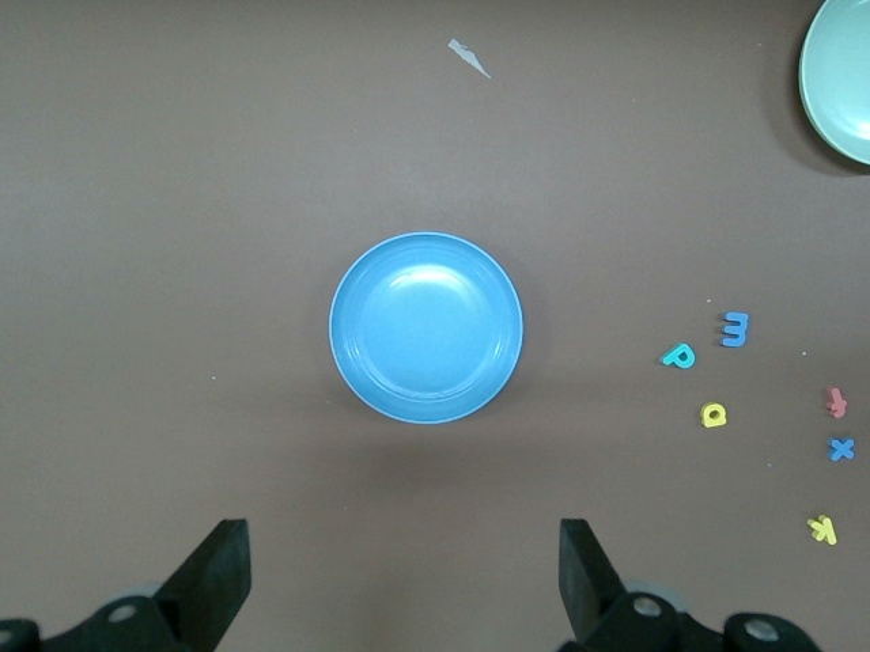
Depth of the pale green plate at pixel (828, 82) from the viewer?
around 53.1 cm

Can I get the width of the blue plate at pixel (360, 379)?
around 19.8 cm

